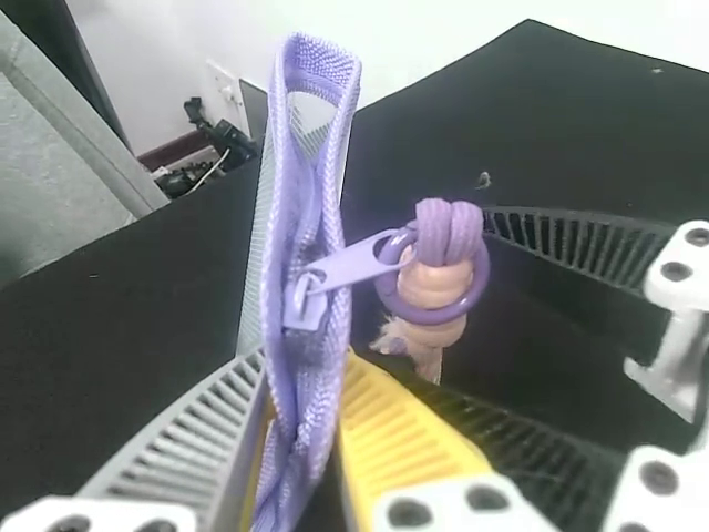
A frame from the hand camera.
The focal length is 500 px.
<question>What's the range from the camera to the pouch at (x=308, y=212)?
A: 12.2 cm B: 20.6 cm</question>
<answer>A</answer>
<question>What depth does the camera see the peach-and-purple charm at (x=434, y=283) at?
A: 18.3 cm B: 7.1 cm C: 11.4 cm D: 4.5 cm</question>
<answer>C</answer>
<question>Distance from camera to the spot at (x=207, y=412): does it exceed 20 cm?
A: Yes B: No</question>
<answer>B</answer>
<question>How far does the camera sit from the spot at (x=41, y=380)?
A: 54.1 cm B: 30.0 cm</question>
<answer>B</answer>
<question>What is the depth value of the spot at (x=390, y=467)?
A: 5.0 cm B: 16.1 cm C: 28.8 cm D: 9.0 cm</question>
<answer>D</answer>
